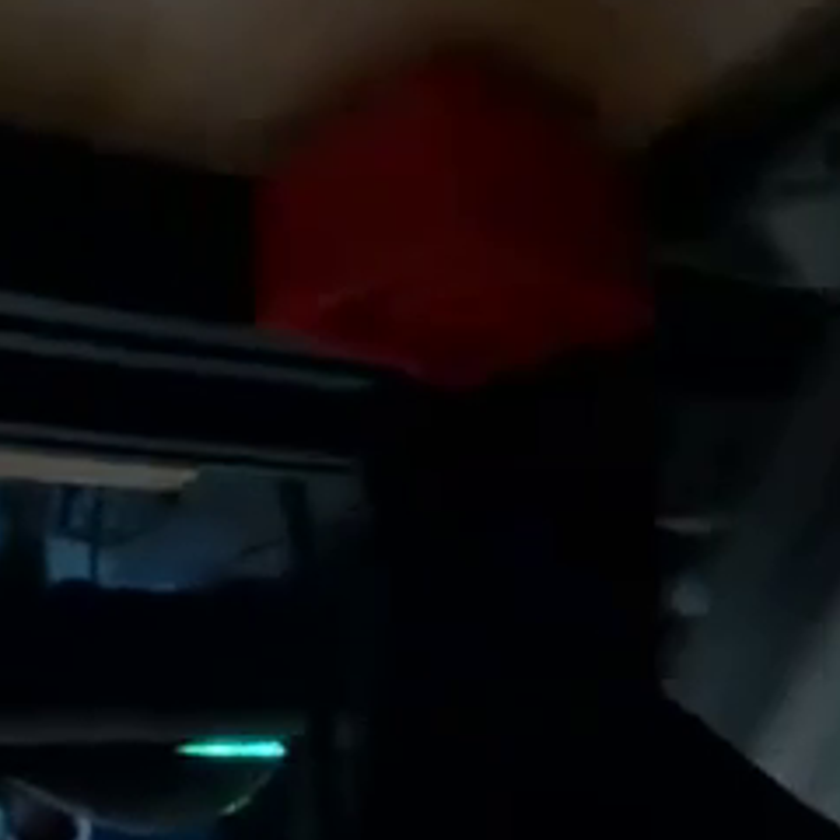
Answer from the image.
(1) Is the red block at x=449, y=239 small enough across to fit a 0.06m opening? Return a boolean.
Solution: true
